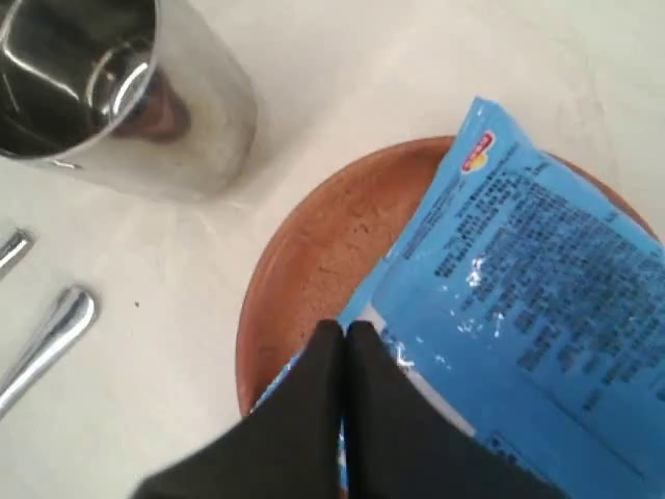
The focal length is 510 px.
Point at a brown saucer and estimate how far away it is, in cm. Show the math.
Pixel: (345, 226)
Edges: (236, 365), (407, 142)
Span in pixels = √((407 − 236)² + (365 − 142)²) = 281 px
True span ≈ 9.7 cm
Distance = focal length × true span / span in pixels = 510 × 9.7 / 281 = 17.6 cm
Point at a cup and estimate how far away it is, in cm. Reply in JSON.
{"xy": [107, 103], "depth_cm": 19.7}
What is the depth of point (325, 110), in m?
0.198
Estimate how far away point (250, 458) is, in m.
0.062
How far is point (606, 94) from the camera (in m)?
0.180
